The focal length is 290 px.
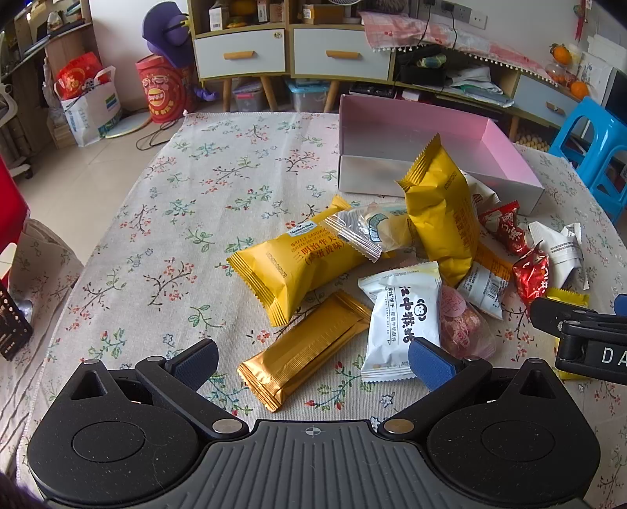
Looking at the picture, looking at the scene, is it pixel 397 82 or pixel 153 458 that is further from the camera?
pixel 397 82

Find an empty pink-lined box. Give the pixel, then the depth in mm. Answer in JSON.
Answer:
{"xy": [423, 133], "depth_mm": 399}

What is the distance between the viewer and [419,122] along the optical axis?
15.91 inches

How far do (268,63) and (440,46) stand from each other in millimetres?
661

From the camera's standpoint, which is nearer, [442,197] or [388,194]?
[442,197]

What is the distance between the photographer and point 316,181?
0.325 m

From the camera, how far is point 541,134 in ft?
3.418

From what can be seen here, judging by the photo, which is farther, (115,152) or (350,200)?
(115,152)

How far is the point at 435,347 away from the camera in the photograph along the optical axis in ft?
0.380

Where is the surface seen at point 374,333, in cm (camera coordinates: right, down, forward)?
(4.1, 4.3, 19.5)

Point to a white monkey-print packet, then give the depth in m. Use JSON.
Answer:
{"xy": [404, 317], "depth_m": 0.189}

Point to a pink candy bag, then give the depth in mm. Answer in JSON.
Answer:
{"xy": [463, 325], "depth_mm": 188}

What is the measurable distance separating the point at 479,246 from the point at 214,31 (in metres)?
1.181

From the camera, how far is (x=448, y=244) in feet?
0.671

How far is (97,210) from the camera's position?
82.7cm

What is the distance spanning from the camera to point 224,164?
0.352 m

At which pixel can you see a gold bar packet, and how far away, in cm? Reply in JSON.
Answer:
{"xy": [306, 349], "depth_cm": 19.6}

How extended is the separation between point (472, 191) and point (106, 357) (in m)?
0.345

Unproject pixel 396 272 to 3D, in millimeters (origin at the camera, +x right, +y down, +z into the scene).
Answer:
(62, 1, 215)

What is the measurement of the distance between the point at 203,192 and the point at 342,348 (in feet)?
0.777

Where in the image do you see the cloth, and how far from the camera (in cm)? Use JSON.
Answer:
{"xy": [165, 219], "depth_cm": 29.1}

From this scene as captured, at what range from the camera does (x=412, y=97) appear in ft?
3.254
